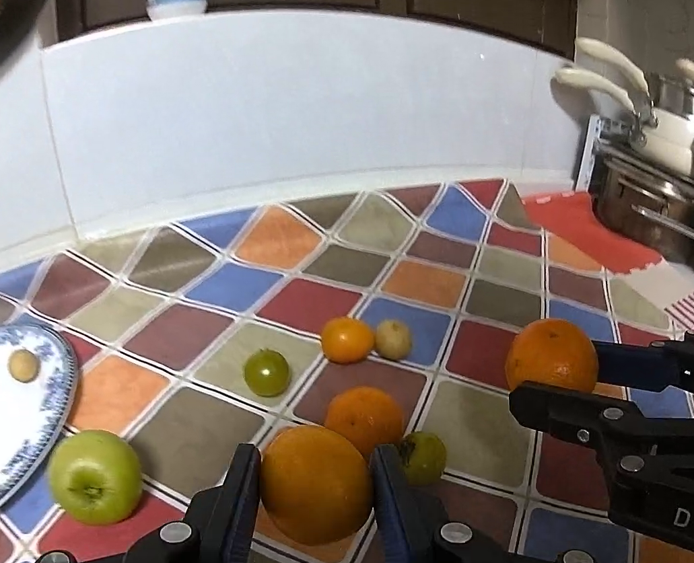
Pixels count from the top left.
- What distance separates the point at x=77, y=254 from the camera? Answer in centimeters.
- About 33.3cm.
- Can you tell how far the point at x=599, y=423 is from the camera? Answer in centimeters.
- The camera is 10.9cm from the point at x=599, y=423.
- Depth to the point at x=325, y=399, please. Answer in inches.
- I'd say 9.7in.
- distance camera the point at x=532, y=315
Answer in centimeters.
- I'd estimate 33.5cm.
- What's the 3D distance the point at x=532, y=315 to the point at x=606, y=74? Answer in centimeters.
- Looks like 52.6cm.
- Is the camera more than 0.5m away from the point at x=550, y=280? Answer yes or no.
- no
